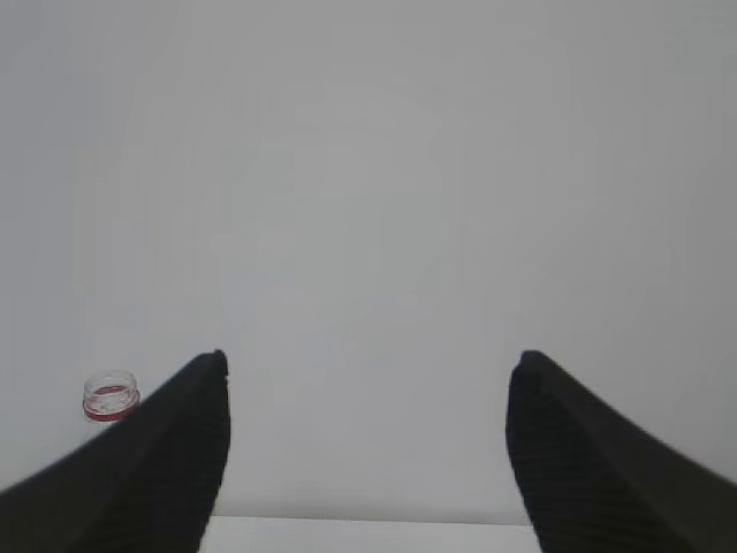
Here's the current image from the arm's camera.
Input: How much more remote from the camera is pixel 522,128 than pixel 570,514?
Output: 34.7 cm
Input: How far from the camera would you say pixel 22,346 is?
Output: 47.5 cm
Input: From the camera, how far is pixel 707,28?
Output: 41.8 cm
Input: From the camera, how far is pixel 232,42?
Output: 40.9 cm
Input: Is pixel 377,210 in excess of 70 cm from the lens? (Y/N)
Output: N
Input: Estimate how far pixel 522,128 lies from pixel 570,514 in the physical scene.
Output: 38.3 cm
